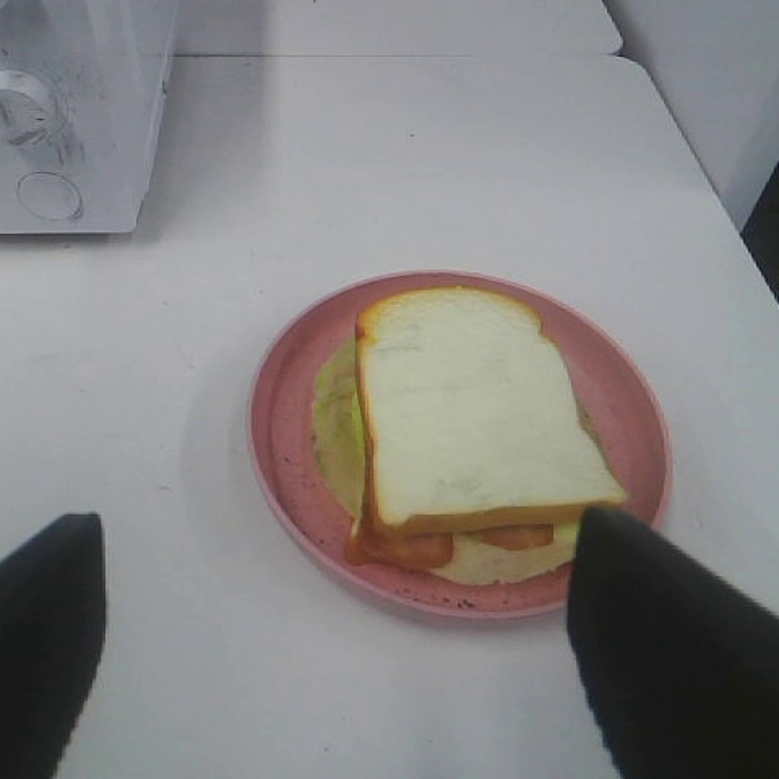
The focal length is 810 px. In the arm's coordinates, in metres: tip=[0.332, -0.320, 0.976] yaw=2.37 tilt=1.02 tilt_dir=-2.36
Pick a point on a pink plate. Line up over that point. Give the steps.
Pink plate: pixel (291, 440)
Where the gripper would land: below the picture
Offset right in the picture ≈ -0.012 m
Offset up in the picture ≈ 0.173 m
Picture right, in the arm's axes = (cos(yaw), sin(yaw)) = (cos(2.37), sin(2.37)) = (-0.717, 0.697)
Picture up, in the arm's axes = (-sin(yaw), cos(yaw)) = (-0.697, -0.717)
Move = offset right × picture right + offset up × picture up = -0.012 × (-0.717, 0.697) + 0.173 × (-0.697, -0.717) = (-0.112, -0.132) m
Target = tip + move = (0.332, -0.320) + (-0.112, -0.132) = (0.220, -0.452) m
Distance to move = √((-0.112)² + (-0.132)²) = 0.173 m
Lined up already (within 0.02 m)? 0.173 ≥ 0.02, so no
